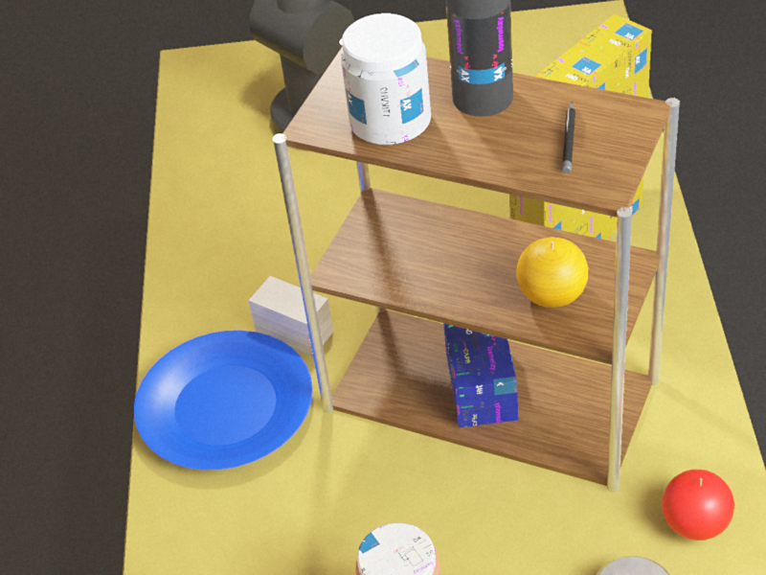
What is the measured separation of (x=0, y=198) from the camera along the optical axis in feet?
10.177

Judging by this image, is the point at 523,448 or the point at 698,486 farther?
the point at 523,448

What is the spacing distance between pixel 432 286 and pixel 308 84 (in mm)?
544

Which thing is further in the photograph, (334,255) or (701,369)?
(701,369)

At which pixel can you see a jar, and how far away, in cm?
[385, 79], 134.5 cm

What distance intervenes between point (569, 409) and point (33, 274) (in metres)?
1.554

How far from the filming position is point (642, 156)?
1366 millimetres

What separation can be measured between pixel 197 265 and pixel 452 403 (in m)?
0.417

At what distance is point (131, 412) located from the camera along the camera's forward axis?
266.1 cm

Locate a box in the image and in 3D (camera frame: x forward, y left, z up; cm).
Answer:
(481, 377), at (163.9, -11.0, -10.0)

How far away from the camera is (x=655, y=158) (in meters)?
1.980

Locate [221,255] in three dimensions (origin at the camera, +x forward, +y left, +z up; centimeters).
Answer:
(192.4, 21.1, 4.2)

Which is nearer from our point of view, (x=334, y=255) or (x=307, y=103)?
(x=307, y=103)

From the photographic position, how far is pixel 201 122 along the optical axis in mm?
2119

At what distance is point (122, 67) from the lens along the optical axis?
3384mm

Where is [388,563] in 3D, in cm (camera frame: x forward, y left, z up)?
(142.5, -0.5, -26.7)

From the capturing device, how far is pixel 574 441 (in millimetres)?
1654

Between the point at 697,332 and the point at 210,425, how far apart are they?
1.938 ft

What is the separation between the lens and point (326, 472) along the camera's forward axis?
5.459 feet
